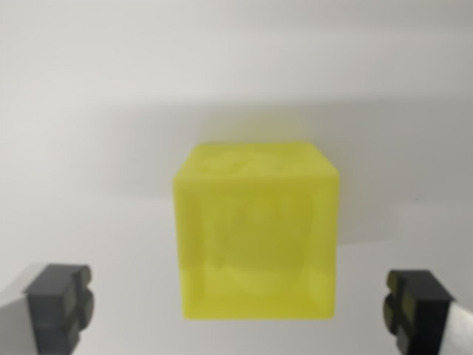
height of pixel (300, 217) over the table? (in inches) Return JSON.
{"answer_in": 2.0}
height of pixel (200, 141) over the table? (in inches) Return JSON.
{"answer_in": 0.0}
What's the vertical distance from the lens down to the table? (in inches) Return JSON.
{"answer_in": 6.7}
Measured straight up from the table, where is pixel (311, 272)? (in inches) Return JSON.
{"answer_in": 2.0}
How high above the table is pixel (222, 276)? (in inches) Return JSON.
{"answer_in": 2.0}
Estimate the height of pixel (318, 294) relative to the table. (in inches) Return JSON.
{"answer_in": 2.0}
